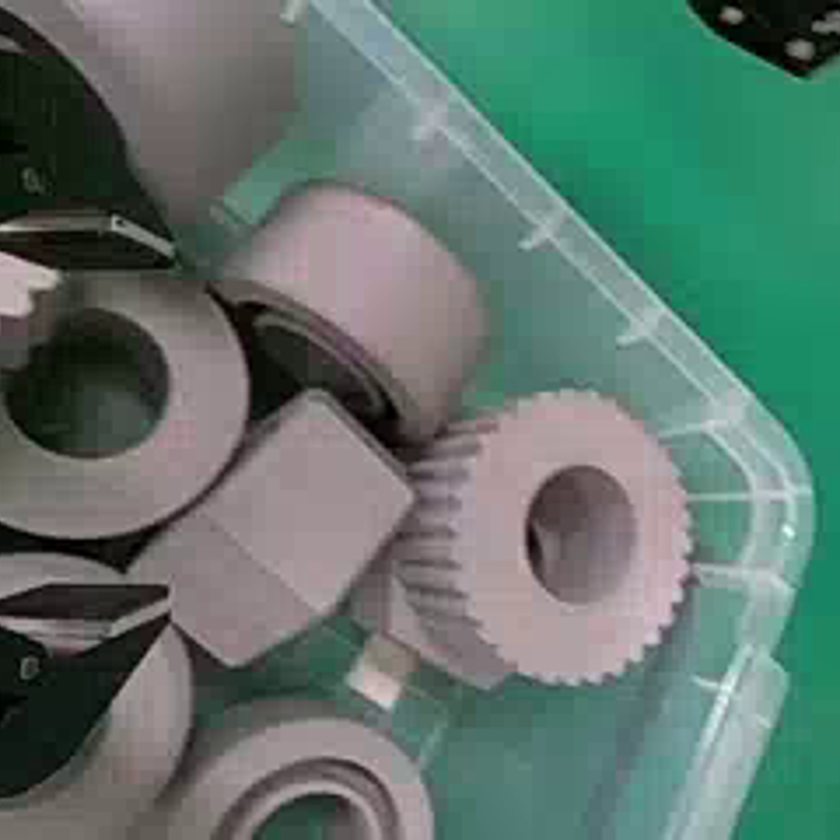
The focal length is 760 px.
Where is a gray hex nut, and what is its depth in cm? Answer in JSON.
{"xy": [260, 558], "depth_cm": 22.7}
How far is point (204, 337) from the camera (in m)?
0.262
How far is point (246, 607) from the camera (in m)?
0.238
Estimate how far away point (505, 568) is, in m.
0.254
